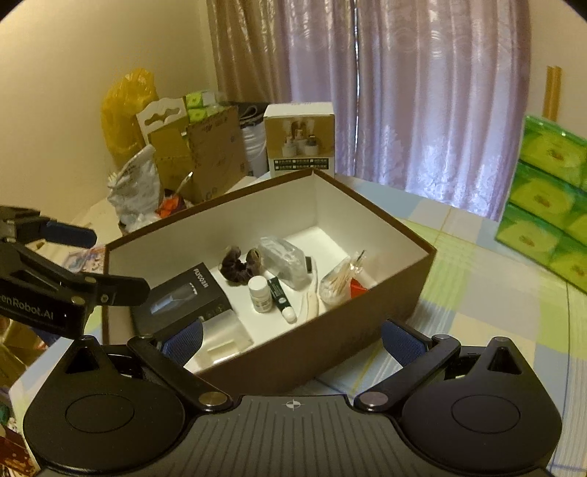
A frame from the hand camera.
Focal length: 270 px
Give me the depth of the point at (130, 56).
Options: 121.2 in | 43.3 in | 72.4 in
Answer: 43.3 in
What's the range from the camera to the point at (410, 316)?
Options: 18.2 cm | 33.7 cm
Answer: 33.7 cm
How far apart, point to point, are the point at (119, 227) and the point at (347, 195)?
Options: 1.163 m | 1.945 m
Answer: 1.163 m
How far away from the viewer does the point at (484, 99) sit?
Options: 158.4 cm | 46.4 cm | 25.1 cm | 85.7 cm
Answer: 85.7 cm
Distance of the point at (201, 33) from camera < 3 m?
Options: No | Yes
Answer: Yes
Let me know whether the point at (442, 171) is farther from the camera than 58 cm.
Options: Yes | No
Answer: Yes
